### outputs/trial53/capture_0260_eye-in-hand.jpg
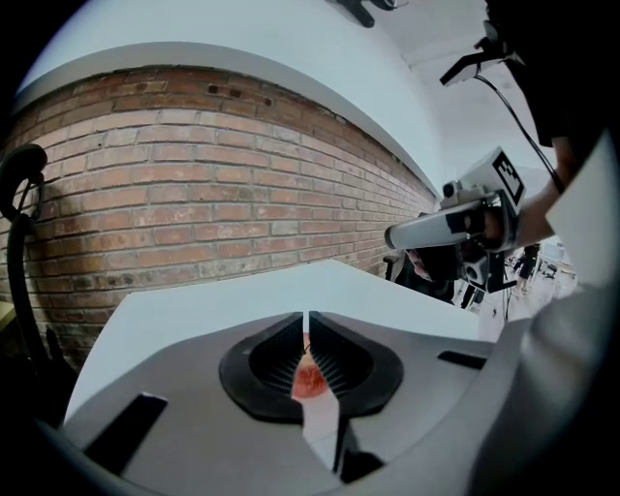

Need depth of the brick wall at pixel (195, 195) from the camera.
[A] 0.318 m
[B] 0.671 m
[A] 0.318 m
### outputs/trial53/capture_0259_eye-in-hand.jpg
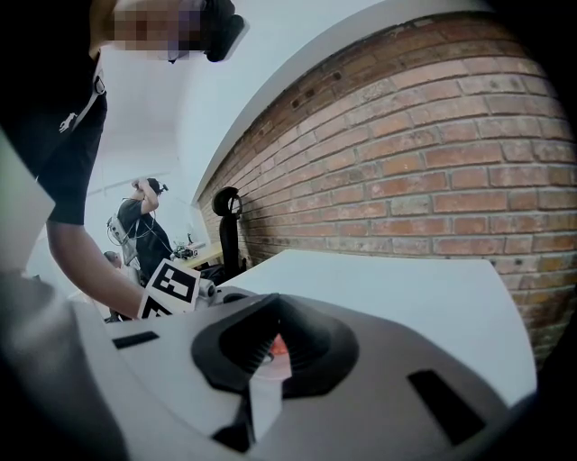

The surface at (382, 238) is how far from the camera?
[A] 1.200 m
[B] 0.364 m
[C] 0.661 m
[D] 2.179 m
[B] 0.364 m
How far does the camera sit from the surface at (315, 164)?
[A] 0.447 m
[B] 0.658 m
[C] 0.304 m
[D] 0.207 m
[A] 0.447 m
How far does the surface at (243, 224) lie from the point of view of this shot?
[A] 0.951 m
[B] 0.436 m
[A] 0.951 m
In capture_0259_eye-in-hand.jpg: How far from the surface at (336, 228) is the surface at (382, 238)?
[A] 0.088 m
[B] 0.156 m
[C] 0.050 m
[B] 0.156 m
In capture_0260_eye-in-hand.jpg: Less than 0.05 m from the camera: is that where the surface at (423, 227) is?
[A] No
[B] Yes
[A] No
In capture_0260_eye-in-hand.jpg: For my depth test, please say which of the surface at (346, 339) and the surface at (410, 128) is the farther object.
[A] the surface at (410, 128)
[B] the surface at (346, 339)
[A] the surface at (410, 128)
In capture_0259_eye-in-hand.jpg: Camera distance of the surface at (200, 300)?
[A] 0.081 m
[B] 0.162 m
[B] 0.162 m
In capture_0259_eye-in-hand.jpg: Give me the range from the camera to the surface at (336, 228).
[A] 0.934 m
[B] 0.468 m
[B] 0.468 m
